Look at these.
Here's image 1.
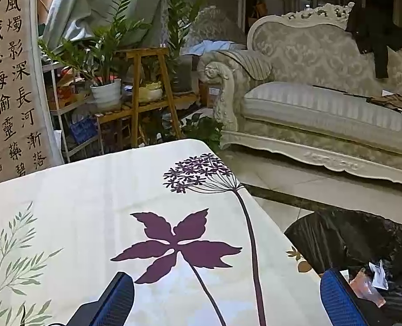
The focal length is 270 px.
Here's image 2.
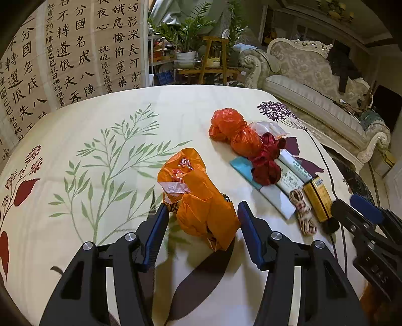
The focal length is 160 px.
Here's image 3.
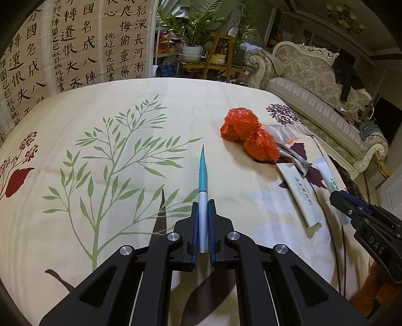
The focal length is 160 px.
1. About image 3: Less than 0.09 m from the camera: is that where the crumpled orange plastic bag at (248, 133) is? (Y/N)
N.
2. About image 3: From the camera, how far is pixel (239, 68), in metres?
Approx. 1.08 m.
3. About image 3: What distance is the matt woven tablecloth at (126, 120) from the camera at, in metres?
Approx. 0.20 m.
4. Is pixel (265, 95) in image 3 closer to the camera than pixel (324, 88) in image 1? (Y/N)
Y.
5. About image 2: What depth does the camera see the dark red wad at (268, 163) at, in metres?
Approx. 0.14 m.
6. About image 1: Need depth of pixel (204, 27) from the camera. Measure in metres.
Approx. 3.22 m.
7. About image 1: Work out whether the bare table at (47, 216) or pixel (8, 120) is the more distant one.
Pixel (8, 120).
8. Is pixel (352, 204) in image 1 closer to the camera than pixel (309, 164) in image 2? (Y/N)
N.
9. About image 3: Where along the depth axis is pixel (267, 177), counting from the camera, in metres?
Approx. 0.17 m.
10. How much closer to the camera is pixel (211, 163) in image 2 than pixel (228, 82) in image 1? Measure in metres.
1.46 m.
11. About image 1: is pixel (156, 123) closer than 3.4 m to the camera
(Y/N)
Y.
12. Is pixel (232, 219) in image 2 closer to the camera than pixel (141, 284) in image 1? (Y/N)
Y.
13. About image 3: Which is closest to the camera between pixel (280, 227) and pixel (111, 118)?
Pixel (280, 227).
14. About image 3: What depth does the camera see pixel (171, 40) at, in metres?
Approx. 1.08 m.
